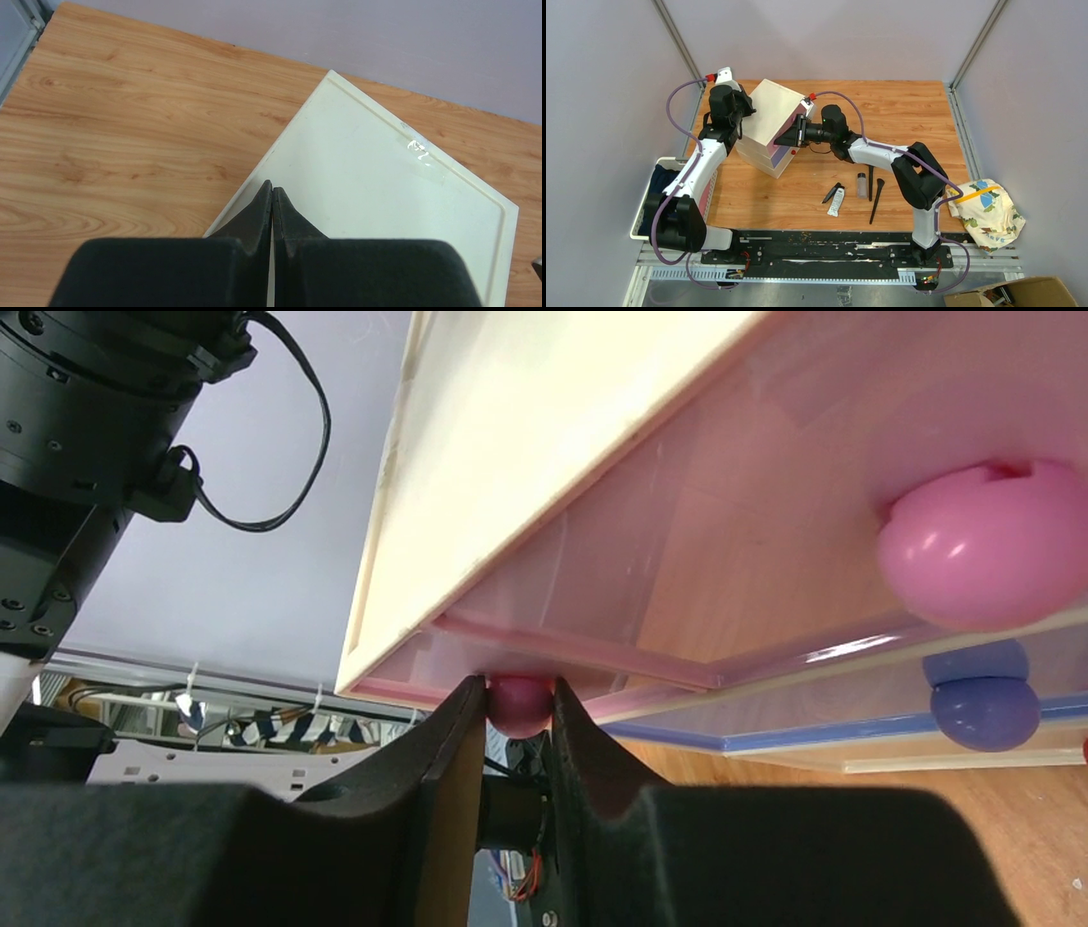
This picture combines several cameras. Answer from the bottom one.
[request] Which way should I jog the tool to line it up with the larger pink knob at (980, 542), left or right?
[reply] right
